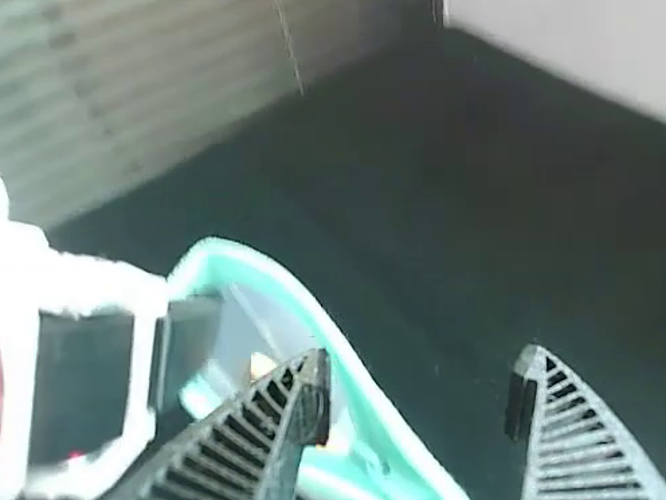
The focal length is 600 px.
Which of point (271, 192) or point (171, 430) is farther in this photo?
point (271, 192)

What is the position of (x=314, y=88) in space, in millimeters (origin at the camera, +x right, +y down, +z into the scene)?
(-22, -198, 754)

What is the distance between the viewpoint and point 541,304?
1.468 feet

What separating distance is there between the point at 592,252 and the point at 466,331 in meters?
0.127

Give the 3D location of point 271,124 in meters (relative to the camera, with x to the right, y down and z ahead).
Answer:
(-0.070, -0.145, 0.713)

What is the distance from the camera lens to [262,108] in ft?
2.433

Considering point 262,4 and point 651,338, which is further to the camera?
point 262,4

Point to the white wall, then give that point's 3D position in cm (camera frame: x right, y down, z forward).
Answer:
(627, 45), at (27.6, -19.2, 55.9)

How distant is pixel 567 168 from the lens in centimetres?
55.2

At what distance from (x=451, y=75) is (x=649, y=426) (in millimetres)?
473

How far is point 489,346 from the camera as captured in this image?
1.414 feet

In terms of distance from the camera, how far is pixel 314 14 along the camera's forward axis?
28.41 inches

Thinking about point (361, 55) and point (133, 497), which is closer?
point (133, 497)

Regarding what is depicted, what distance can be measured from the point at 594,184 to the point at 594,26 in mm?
169

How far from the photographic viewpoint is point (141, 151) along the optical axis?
691mm

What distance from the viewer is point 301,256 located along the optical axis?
54.1 centimetres

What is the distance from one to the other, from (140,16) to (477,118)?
354 mm

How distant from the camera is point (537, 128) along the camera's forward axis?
0.607m
